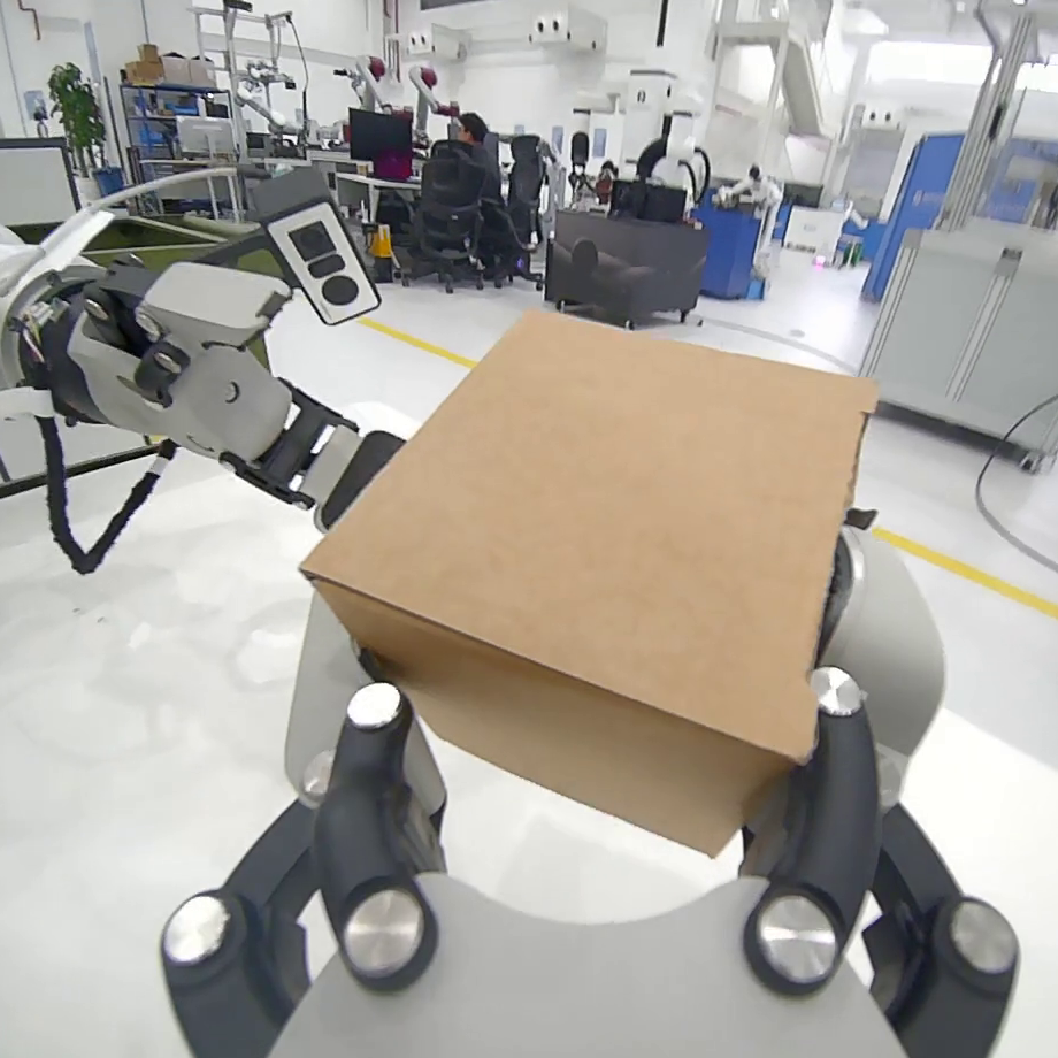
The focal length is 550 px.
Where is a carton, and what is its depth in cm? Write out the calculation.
Pixel: (599, 526)
Opposite edges: (341, 521), (820, 623)
Size in the image = sqrt((820 - 341)^2 + (623 - 521)^2) = 490 px
Actual size ≈ 7.5 cm
Distance = focal length * actual size / size in the image = 550 * 7.5 / 490 = 8.4 cm
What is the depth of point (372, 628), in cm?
8.9
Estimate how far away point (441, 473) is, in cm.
9.5
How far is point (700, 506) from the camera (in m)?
0.089
